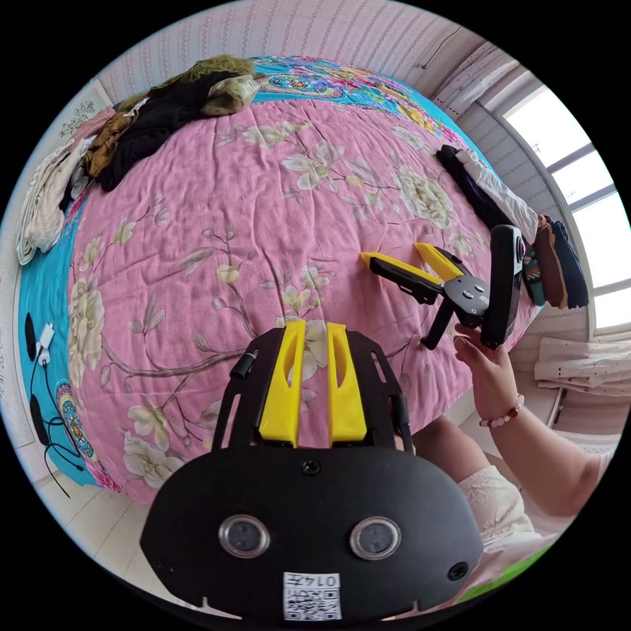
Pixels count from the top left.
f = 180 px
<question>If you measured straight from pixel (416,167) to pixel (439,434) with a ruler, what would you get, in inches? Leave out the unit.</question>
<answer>32.1</answer>
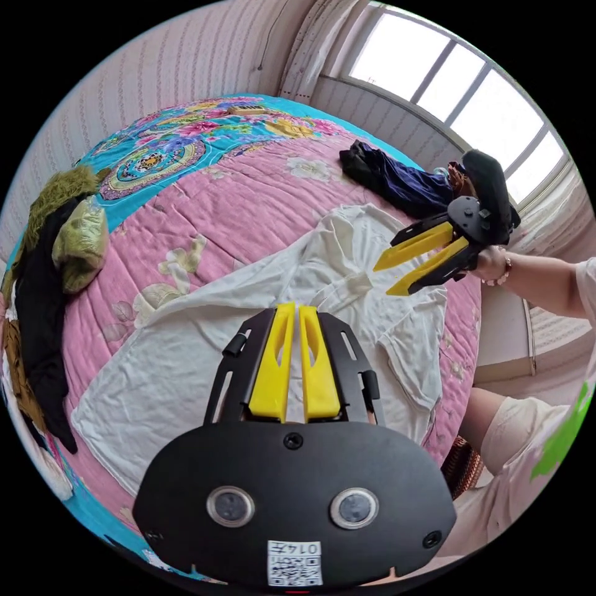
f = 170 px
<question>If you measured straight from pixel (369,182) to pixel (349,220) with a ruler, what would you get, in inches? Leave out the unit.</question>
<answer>8.5</answer>
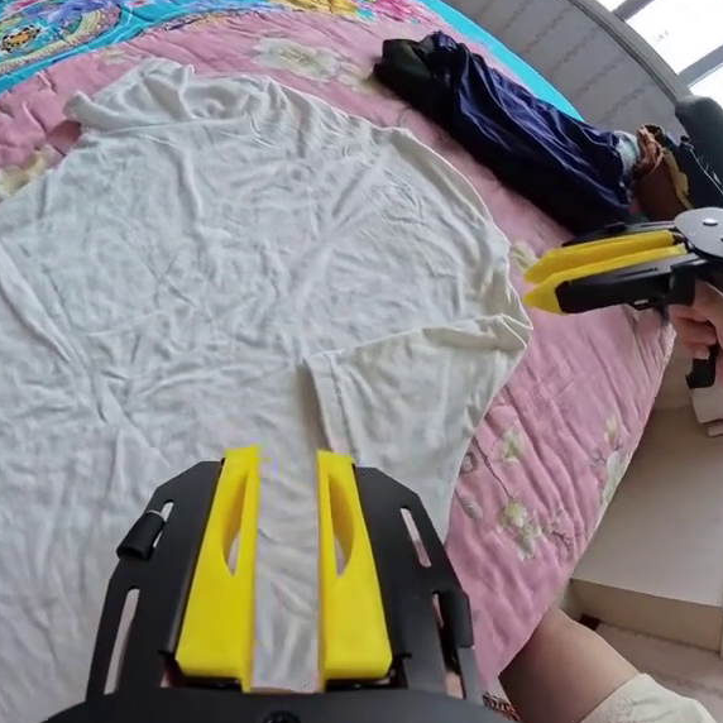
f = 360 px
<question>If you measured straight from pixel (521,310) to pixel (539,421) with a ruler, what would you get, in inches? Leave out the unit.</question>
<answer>5.6</answer>
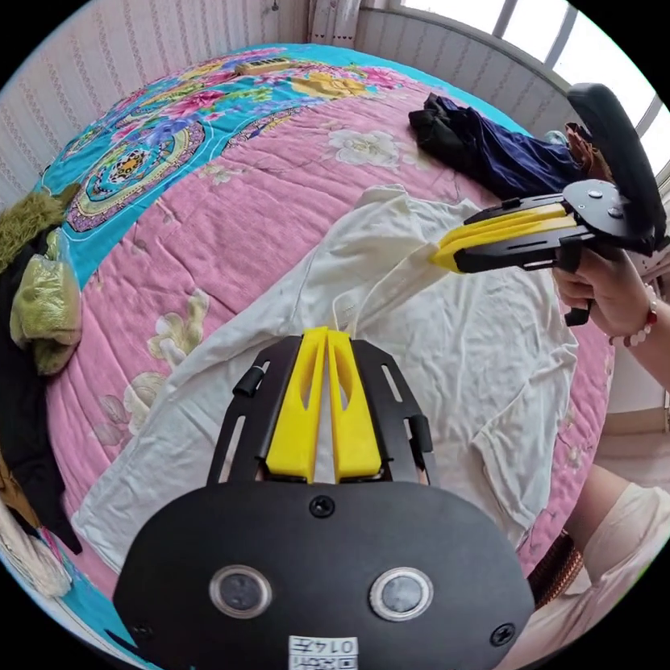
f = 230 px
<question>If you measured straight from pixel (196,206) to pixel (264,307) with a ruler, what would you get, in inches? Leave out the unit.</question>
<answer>8.6</answer>
